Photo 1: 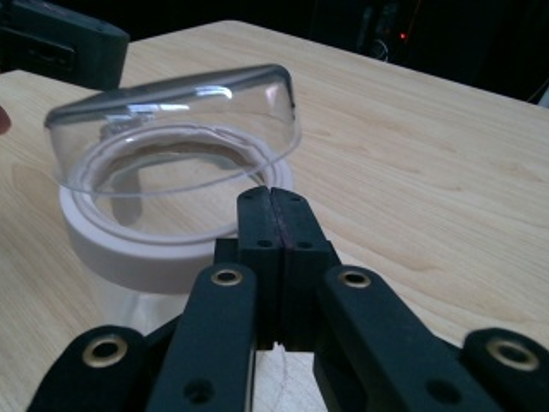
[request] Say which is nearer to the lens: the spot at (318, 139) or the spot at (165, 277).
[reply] The spot at (165, 277).
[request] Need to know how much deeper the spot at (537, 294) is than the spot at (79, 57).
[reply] 9.5 cm.
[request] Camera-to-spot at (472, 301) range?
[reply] 21.8 cm.
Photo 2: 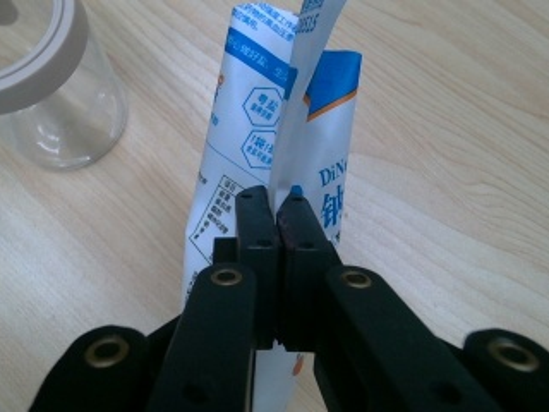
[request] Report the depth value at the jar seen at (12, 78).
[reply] 13.8 cm.
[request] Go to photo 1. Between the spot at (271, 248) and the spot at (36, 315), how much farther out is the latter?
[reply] 9.8 cm.
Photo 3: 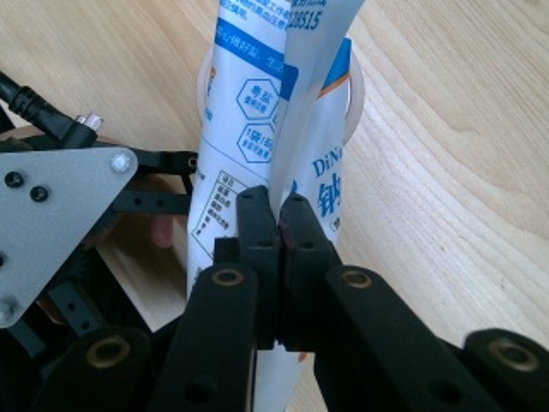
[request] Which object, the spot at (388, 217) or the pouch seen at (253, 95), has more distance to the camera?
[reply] The spot at (388, 217).
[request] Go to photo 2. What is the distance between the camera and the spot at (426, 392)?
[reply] 4.9 cm.
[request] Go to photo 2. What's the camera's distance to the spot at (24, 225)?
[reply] 21.1 cm.
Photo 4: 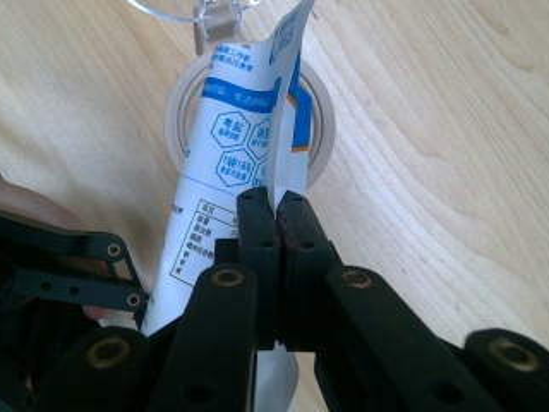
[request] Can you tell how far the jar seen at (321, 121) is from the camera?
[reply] 17.7 cm.
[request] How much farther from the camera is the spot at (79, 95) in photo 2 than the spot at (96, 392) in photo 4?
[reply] 12.4 cm.
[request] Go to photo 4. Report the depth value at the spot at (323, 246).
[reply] 8.2 cm.
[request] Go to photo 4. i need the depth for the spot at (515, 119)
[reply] 29.3 cm.
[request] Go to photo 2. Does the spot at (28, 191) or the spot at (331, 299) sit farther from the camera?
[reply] The spot at (28, 191).
